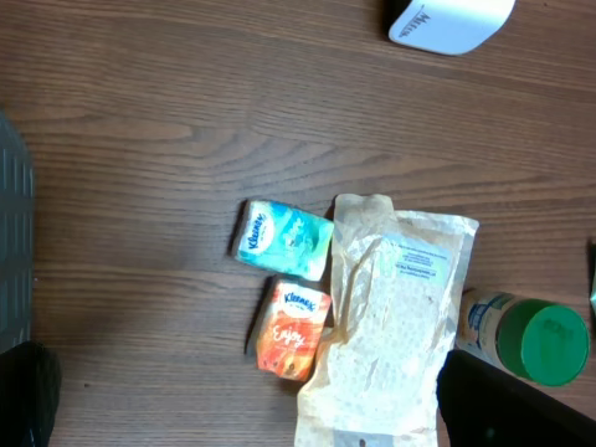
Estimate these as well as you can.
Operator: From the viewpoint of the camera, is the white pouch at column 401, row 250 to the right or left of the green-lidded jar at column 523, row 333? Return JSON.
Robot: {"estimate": "left"}
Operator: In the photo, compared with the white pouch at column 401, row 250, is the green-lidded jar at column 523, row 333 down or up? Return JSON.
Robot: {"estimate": "down"}
